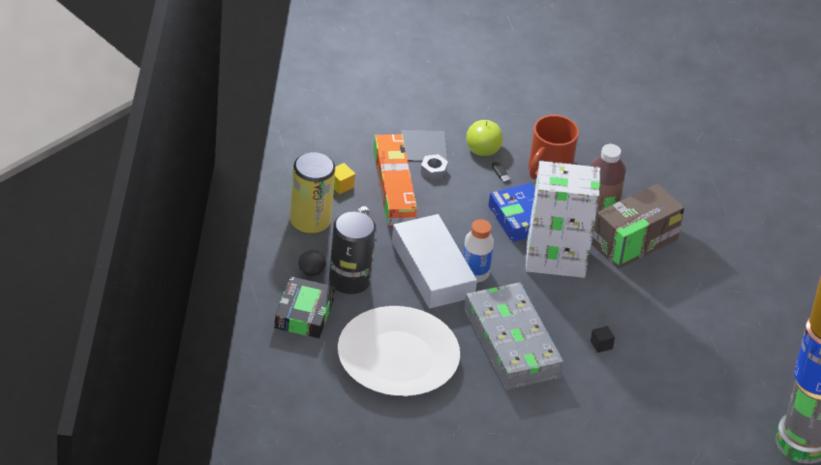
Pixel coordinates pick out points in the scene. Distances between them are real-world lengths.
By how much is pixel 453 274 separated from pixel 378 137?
333 millimetres

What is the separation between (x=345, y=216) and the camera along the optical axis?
4423mm

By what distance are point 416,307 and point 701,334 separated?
1.462ft

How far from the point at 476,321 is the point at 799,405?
1.710 feet

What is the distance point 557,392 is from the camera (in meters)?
4.362

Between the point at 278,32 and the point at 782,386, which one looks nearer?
the point at 782,386

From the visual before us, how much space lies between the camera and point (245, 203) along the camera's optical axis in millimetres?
5901

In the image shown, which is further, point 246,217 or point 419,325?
point 246,217

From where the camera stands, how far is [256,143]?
19.793ft

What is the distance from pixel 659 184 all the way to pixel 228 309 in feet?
4.129

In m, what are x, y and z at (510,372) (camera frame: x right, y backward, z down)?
(0.151, -4.333, 0.211)

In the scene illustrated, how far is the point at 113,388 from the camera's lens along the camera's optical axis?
4.390 meters

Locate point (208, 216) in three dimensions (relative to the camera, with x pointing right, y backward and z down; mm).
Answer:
(-412, -5865, -33)

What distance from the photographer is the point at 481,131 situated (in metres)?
4.691

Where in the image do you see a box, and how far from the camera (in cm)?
(394, 178), 461.8 cm

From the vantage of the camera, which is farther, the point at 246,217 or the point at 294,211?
the point at 246,217

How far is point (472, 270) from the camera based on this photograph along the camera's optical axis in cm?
450.0

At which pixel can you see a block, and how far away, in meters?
(602,339), 4.413 meters

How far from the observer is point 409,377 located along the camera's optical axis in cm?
435.4
